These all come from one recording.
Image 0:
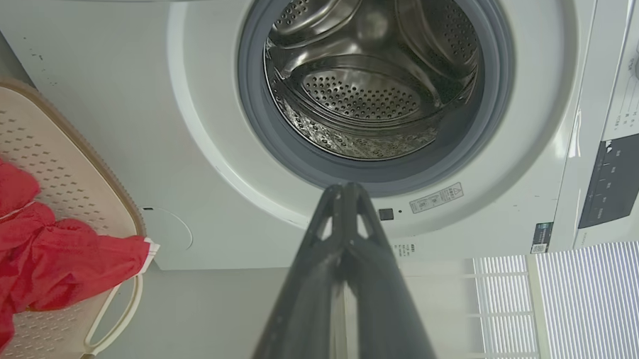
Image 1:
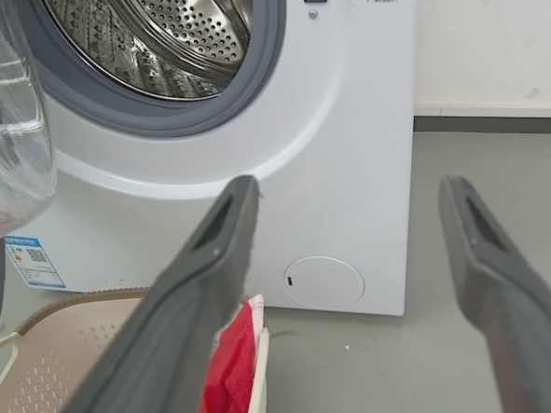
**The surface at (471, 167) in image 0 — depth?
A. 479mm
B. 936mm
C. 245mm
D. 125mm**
A

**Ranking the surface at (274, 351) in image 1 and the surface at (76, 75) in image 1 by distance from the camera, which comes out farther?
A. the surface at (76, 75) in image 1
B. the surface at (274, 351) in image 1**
B

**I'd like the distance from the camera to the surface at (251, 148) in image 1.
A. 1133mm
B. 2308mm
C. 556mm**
C

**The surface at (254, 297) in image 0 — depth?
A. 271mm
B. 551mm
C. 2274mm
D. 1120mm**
D

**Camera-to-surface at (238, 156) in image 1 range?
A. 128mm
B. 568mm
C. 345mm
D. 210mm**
B

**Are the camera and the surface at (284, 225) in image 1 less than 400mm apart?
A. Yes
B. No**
B

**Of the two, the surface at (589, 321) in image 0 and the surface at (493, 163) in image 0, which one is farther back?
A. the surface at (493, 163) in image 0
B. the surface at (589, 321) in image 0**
B

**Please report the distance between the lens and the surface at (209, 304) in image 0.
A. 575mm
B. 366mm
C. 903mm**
C

